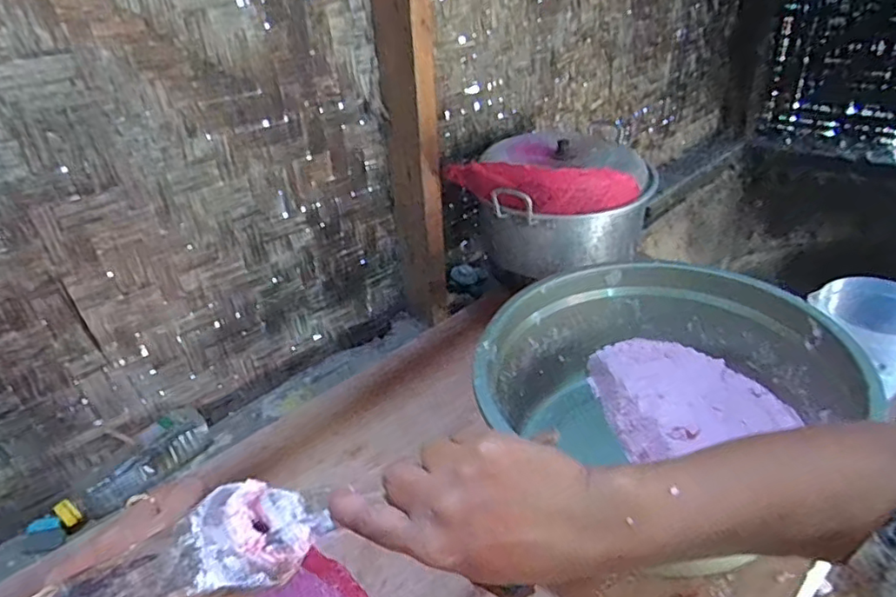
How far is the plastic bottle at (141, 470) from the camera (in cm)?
86.9
